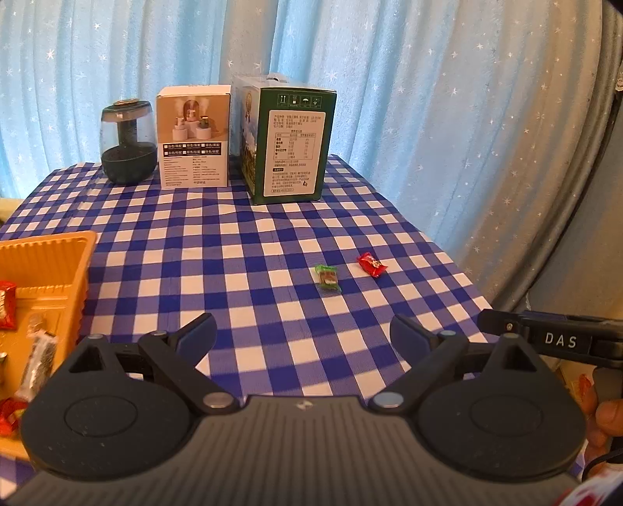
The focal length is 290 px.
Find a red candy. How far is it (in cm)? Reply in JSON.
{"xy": [366, 260], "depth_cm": 39.8}
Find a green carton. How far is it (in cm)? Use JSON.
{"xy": [286, 120], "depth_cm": 42.2}
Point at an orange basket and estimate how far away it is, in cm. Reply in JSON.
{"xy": [63, 259], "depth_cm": 27.4}
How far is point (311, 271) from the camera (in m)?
0.39
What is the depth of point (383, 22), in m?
0.59
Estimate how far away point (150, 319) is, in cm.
28.6
